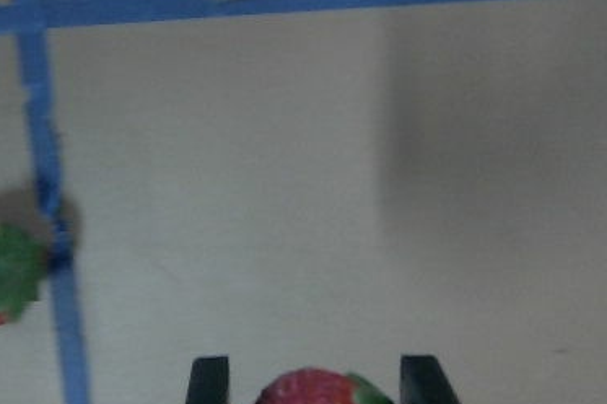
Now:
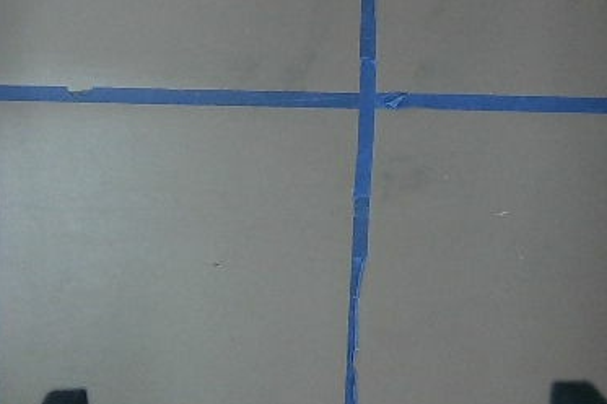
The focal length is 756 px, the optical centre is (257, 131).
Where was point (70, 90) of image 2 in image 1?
out of view
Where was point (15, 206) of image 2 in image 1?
[118, 244]
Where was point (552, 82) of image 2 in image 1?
out of view
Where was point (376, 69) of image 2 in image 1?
out of view
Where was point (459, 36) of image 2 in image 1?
out of view
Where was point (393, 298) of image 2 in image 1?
out of view
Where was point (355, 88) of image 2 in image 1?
out of view
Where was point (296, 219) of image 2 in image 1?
out of view
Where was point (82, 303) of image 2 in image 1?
out of view
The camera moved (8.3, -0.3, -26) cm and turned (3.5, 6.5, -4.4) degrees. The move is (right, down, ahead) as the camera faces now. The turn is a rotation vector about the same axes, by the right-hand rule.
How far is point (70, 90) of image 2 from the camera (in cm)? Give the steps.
In image 1: out of view, so can't triangulate
Depth ~ 47.8 cm
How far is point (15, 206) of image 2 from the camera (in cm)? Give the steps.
In image 1: (118, 244)
Lens distortion: small
Corrected for the turn = (118, 244) rotated by (-3.5, -6.5, 4.4) degrees = (15, 281)
Shift in y = 281 - 206 = 75 px
Pixels from centre = 281 - 131 = 150 px
Depth = (focal length * move down - pixels from centre * move ahead) / shift = (756 * (-0.3) - 150 * (-26)) / 75 = (-226.8 - (-3900)) / 75 = 3673.2 / 75 = 49.0 cm
